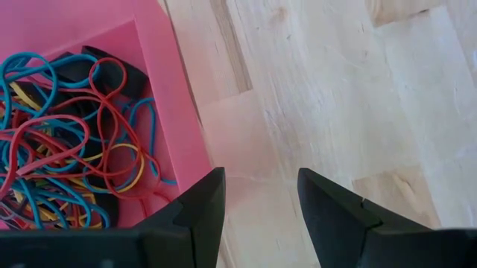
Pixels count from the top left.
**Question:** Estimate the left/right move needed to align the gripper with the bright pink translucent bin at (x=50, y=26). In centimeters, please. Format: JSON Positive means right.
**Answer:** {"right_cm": -16.6}

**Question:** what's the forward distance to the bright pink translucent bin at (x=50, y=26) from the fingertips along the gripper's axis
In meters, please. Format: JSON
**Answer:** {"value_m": 0.116}

